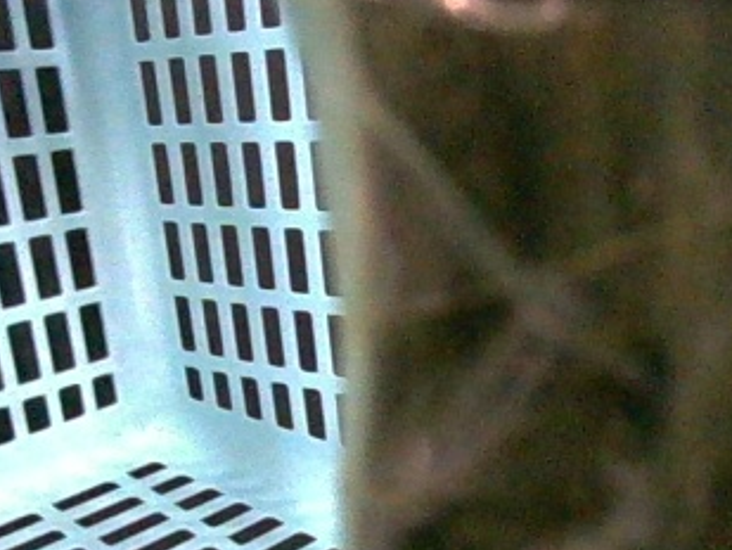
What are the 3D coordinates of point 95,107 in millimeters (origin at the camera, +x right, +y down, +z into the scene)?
(-93, -57, 340)

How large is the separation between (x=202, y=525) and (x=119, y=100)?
146 millimetres

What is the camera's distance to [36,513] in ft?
1.034

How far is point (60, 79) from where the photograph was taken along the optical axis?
34.2 centimetres

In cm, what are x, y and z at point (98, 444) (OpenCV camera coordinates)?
(-10.0, 6.3, 35.2)

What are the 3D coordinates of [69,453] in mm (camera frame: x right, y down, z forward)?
(-108, 65, 344)

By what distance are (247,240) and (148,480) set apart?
0.092 meters

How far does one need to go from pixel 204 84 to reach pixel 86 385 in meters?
0.122

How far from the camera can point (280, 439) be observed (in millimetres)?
336

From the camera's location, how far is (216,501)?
12.37 inches

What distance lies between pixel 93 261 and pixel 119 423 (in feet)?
0.201

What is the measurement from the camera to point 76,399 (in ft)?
1.151

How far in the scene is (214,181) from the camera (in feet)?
1.059

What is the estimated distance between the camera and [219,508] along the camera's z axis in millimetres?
310

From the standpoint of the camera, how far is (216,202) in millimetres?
325

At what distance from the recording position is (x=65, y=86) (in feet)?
1.123
